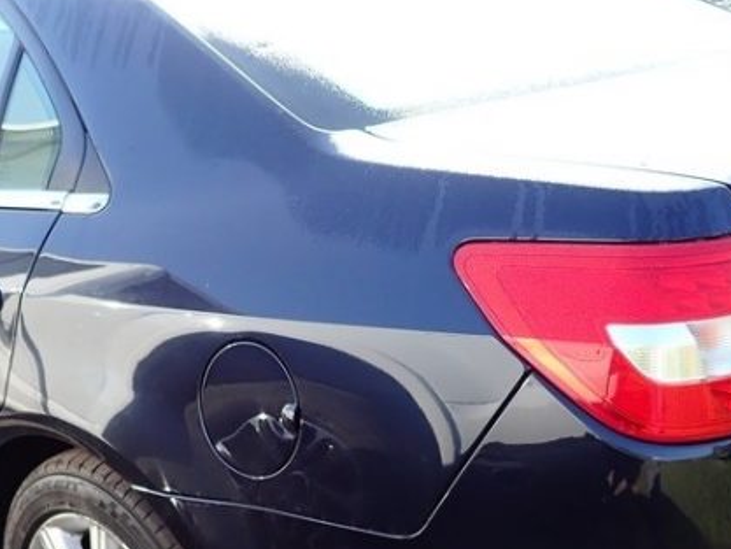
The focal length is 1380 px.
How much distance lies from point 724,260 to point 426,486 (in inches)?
19.0

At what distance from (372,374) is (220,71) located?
666mm

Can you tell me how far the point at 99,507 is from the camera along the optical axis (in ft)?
7.53

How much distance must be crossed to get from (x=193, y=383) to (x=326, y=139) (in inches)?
16.5

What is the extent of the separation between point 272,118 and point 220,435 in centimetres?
50

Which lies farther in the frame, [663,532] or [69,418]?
[69,418]

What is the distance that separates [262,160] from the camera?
2.13 meters

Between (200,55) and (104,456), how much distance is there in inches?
26.8

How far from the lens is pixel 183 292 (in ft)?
7.02

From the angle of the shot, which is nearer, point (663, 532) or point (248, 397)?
point (663, 532)

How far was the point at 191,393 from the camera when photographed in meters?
2.11

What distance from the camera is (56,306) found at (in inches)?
92.8

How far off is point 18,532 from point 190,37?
96 cm

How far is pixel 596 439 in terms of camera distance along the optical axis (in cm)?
171

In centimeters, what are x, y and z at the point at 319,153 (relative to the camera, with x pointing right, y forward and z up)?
(-7, 207, 18)

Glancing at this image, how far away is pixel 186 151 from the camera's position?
7.37 feet

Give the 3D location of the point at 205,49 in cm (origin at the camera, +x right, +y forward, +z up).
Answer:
(-26, 233, 37)

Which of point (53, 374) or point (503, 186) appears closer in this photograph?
point (503, 186)

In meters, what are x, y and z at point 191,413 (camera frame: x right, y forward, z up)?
(-0.27, 2.11, -0.21)

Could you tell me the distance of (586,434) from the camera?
172 centimetres

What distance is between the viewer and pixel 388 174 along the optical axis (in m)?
1.96
